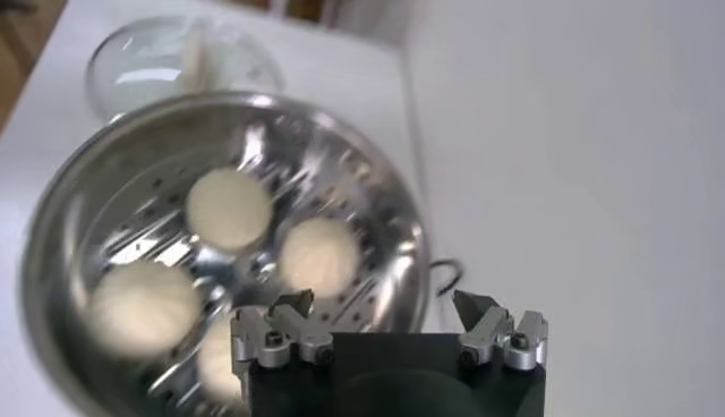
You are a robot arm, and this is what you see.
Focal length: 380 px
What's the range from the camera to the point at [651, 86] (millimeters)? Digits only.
310
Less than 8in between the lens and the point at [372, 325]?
No
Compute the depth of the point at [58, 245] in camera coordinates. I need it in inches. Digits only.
10.3
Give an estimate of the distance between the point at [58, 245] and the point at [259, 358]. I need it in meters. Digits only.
0.215
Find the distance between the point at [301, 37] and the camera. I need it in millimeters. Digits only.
738
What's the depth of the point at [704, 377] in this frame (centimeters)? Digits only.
25.8
